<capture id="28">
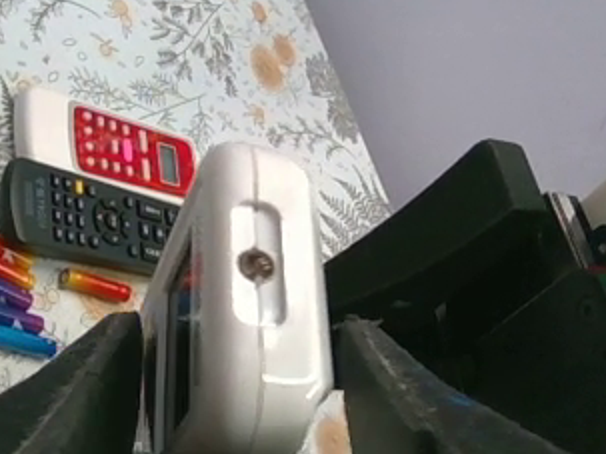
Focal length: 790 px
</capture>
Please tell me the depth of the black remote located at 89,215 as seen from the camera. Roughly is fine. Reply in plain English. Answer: The distance between the lens and the black remote located at 89,215 is 16 inches.
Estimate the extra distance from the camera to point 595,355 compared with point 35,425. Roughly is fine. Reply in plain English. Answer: The additional distance from the camera to point 595,355, beyond point 35,425, is 3 inches.
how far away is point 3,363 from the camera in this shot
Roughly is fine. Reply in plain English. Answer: From where the picture was taken, point 3,363 is about 15 inches away.
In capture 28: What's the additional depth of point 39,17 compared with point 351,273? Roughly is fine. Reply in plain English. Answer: Relative to point 351,273, point 39,17 is further back by 10 inches.
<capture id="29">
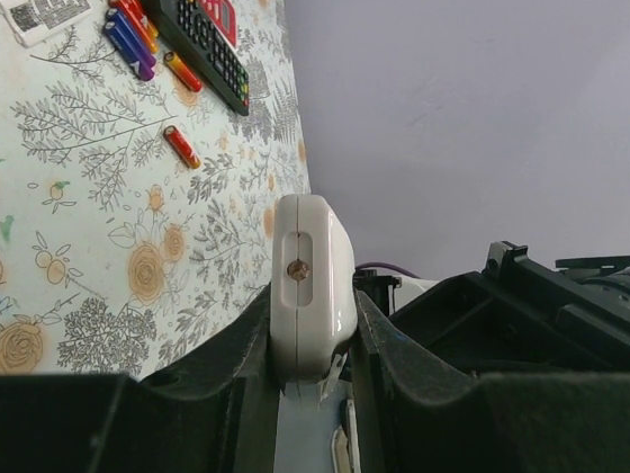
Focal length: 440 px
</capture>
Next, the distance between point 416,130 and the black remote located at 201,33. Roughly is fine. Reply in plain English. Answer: As the crow flies, point 416,130 to the black remote located at 201,33 is 19 inches.
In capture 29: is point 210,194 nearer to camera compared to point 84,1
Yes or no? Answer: No
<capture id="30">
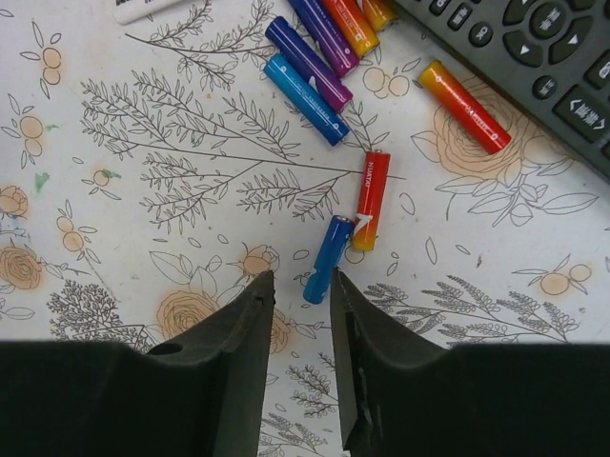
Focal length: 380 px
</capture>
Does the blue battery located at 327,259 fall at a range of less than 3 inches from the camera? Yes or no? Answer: No
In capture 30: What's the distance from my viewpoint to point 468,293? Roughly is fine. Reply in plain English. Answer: The z-distance from the camera to point 468,293 is 7 inches.
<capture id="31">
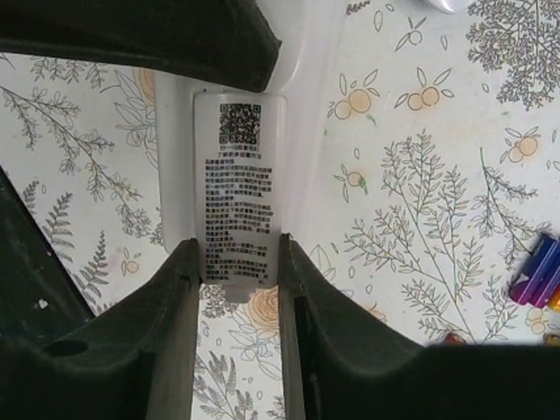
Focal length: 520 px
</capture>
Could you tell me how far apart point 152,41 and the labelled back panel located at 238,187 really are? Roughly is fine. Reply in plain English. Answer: As the crow flies, point 152,41 to the labelled back panel located at 238,187 is 2 inches.
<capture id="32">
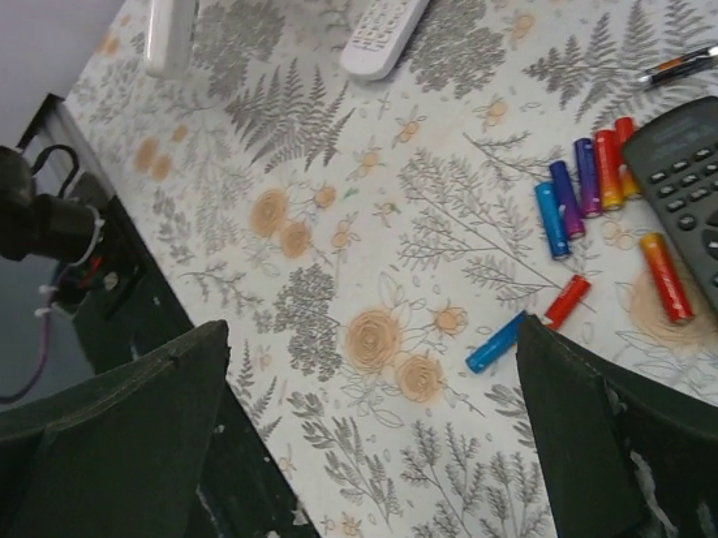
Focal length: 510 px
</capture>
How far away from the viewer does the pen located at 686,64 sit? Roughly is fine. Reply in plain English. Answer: The distance between the lens and the pen located at 686,64 is 10 inches.
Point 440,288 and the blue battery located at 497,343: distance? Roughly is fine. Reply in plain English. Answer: The distance from point 440,288 to the blue battery located at 497,343 is 2 inches.
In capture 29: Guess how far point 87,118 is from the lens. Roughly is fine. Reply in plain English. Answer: From the lens, point 87,118 is about 10 inches away.
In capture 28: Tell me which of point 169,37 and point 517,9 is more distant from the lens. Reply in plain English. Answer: Between point 169,37 and point 517,9, the object deeper in the scene is point 517,9.
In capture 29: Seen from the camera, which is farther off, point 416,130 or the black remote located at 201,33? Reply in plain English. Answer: In terms of distance to the camera, between point 416,130 and the black remote located at 201,33 the larger belongs to point 416,130.
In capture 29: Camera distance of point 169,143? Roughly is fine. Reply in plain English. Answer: The estimated depth of point 169,143 from the camera is 14 inches.
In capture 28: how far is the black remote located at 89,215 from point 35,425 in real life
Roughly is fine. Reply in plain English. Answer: The Euclidean distance from point 35,425 to the black remote located at 89,215 measures 13 inches.
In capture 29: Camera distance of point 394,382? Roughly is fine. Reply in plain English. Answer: As far as I can tell, point 394,382 is 3 inches from the camera.
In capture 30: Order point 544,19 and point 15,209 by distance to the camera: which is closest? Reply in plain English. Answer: For point 544,19 versus point 15,209, closer to the camera is point 544,19.
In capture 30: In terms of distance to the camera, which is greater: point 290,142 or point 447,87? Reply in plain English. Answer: Ranking point 290,142 and point 447,87 by depth, the farther comes out as point 290,142.
